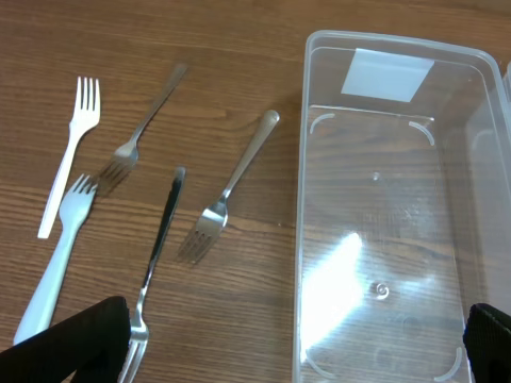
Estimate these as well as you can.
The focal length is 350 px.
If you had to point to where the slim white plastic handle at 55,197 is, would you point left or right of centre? left
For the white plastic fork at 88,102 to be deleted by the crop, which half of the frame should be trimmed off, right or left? left
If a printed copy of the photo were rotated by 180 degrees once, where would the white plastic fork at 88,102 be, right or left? right
